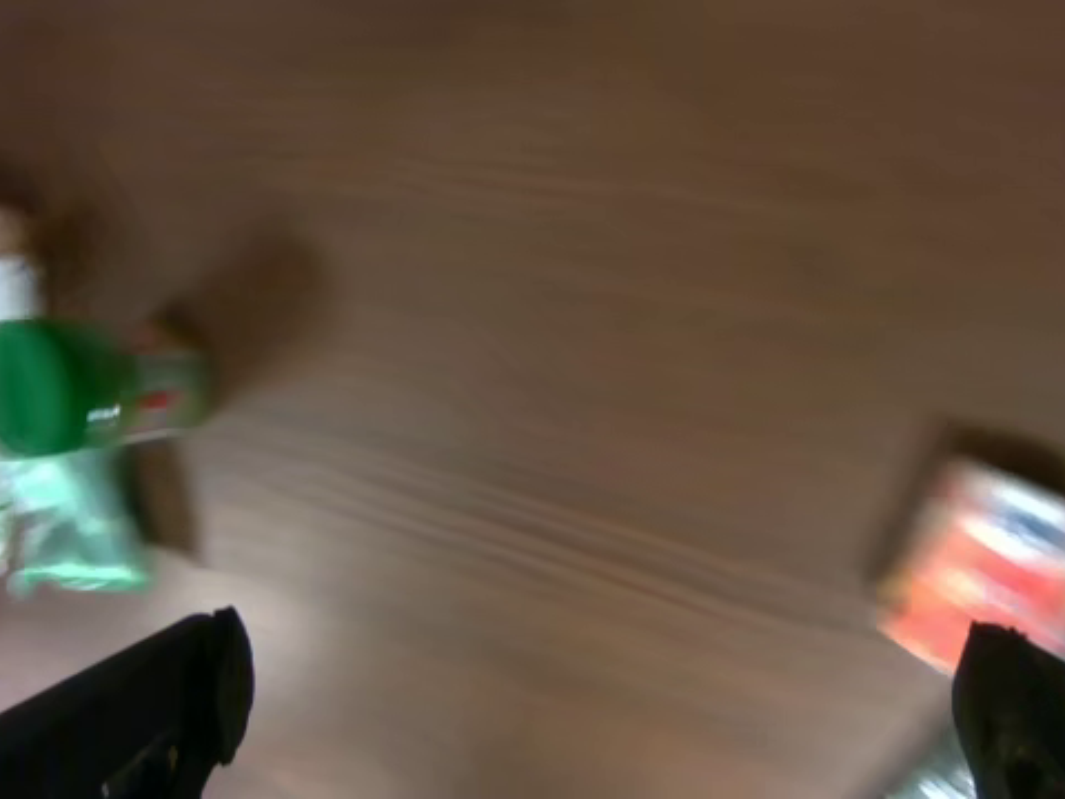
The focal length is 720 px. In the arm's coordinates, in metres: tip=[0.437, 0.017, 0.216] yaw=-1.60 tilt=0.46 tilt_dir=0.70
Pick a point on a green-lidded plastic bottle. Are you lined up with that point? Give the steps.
Green-lidded plastic bottle: at (72, 391)
Spot straight below the gripper: (752, 436)
Gap right in the image: about -0.303 m
Gap up in the image: about 0.013 m
Image right, in the arm's axes = (cos(yaw), sin(yaw)) = (cos(-1.60), sin(-1.60)) = (-0.029, -1.000)
Image up, in the arm's axes = (-sin(yaw), cos(yaw)) = (1.000, -0.029)
Move = gap right * image right + gap up * image up = -0.303 * (-0.029, -1.000) + 0.013 * (1.000, -0.029) = (0.022, 0.303) m
New position = tip + move = (0.437, 0.017) + (0.022, 0.303) = (0.459, 0.320) m
Distance to move = sqrt(0.022^2 + 0.303^2) = 0.304 m
Lined up (within 0.02 m)? 0.304 >= 0.02, so no
